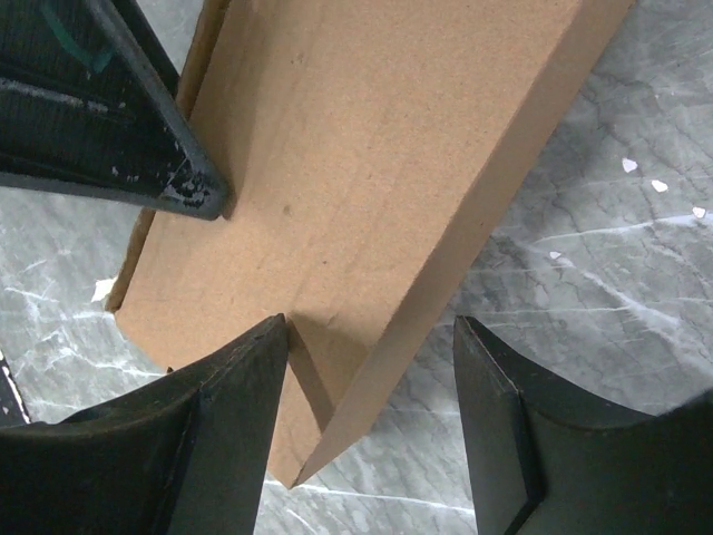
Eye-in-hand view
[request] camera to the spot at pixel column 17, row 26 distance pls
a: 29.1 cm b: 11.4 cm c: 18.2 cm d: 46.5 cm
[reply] b
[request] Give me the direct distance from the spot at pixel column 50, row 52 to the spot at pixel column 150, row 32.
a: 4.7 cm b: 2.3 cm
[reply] a
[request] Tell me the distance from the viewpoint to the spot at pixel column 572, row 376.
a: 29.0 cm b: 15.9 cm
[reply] b
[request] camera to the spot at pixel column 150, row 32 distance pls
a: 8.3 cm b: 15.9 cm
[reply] b
